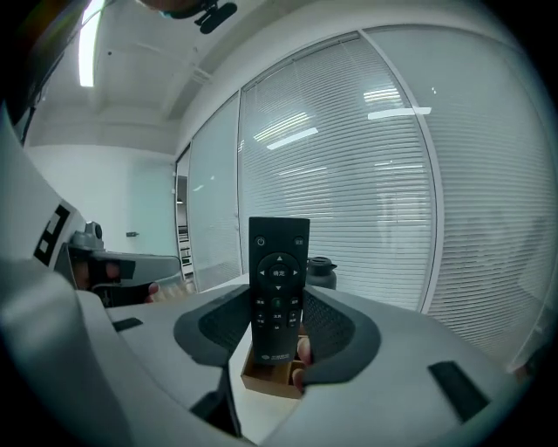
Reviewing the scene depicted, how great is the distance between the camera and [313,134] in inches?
23.59

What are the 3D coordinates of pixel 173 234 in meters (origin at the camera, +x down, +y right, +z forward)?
(0.258, -2.086, 2.217)

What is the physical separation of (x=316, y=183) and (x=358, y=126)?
342 mm

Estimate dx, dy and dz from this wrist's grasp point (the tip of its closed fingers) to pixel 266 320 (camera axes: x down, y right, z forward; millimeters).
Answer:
(33, -4, -8)

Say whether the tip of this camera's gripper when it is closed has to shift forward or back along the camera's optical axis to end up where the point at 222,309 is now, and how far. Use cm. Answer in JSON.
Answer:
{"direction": "back", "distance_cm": 4.0}

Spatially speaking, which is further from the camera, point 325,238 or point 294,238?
point 325,238

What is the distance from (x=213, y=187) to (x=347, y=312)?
1.35 metres

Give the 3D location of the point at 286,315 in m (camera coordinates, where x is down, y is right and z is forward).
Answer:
(0.080, 0.007, 0.098)

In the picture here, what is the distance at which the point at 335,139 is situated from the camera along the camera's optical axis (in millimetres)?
540

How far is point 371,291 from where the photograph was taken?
489mm

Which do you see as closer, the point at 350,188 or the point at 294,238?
the point at 294,238

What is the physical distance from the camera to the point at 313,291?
9.3 cm

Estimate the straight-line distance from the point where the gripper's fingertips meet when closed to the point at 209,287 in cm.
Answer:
170.0

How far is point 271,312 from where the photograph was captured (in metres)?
0.10

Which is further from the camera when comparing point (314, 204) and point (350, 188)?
point (314, 204)

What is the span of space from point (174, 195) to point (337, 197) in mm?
2916

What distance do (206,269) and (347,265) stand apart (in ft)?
4.87

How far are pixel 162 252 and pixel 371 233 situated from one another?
309.3cm

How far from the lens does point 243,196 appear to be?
92.5 cm

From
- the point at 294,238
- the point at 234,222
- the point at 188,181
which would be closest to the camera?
the point at 294,238

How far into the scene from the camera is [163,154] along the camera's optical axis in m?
1.98

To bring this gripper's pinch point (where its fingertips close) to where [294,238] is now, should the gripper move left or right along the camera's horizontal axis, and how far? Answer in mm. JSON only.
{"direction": "right", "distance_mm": 19}

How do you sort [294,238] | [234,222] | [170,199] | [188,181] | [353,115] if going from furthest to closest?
[170,199]
[188,181]
[234,222]
[353,115]
[294,238]

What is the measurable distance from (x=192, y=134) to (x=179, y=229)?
1.83m

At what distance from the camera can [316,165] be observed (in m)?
0.61

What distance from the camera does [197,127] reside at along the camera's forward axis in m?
1.44

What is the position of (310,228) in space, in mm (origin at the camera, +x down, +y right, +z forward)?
(35, 162, 651)
